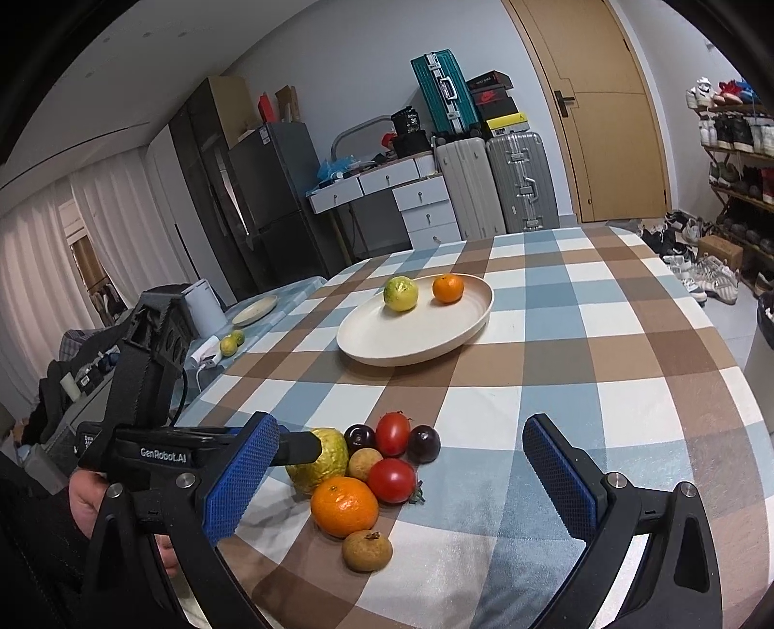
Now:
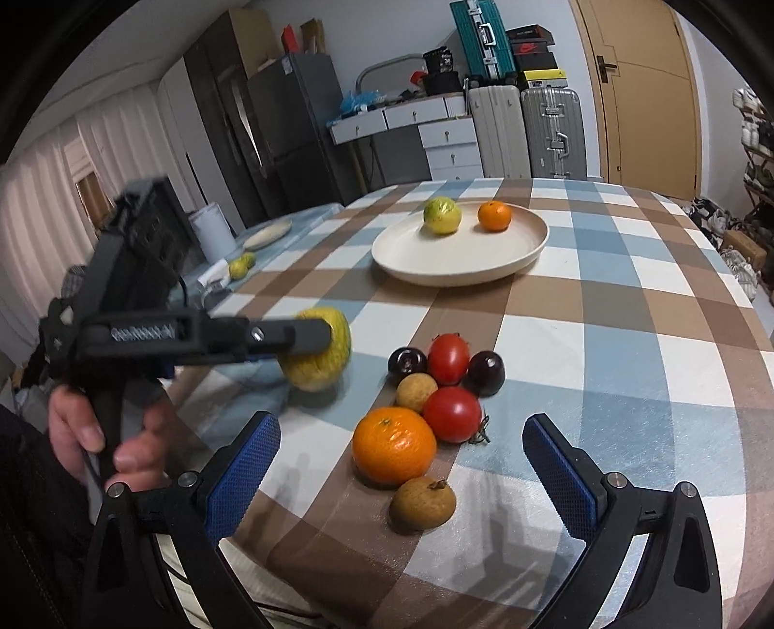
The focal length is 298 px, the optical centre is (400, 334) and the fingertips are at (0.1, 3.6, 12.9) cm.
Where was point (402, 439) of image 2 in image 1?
[344, 501]
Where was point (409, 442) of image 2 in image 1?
[350, 503]
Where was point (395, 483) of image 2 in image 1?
[342, 535]
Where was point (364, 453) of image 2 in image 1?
[318, 512]
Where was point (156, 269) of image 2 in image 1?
[170, 370]
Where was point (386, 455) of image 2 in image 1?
[332, 513]
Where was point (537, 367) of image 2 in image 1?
[473, 434]
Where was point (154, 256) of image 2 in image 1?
[169, 361]
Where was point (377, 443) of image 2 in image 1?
[325, 504]
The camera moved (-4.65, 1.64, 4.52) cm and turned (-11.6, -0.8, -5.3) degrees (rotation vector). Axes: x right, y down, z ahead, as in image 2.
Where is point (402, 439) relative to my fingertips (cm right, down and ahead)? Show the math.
In image 1: (344, 501)
Lens distortion: too large to triangulate
Depth ≈ 15.9 cm
Right of the camera ≈ 0.1 cm
Down from the camera ≈ 5.9 cm
From the fingertips = (right, down, depth) − fingertips = (0.1, 5.9, 15.9) − (0.1, 3.6, 12.9) = (0.0, 2.3, 3.0) cm
Between the fingers? no
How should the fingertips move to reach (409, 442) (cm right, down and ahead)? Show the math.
In image 1: (350, 503)
Lens distortion: too large to triangulate
Depth ≈ 15.9 cm
Right of the camera ≈ 0.5 cm
Down from the camera ≈ 6.1 cm
From the fingertips = (right, down, depth) − fingertips = (0.5, 6.1, 15.9) − (0.1, 3.6, 12.9) = (0.4, 2.5, 3.0) cm
Between the fingers? no
